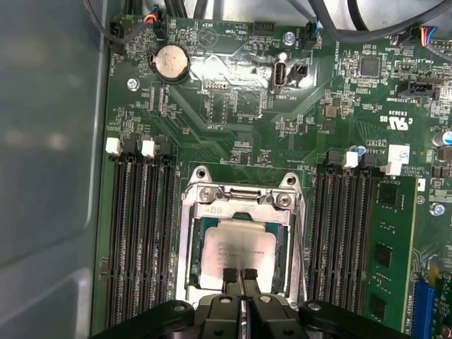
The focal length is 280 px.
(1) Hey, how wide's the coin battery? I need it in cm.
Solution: 2.2 centimetres
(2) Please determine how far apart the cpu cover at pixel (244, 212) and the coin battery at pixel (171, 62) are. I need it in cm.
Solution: 10.0 centimetres
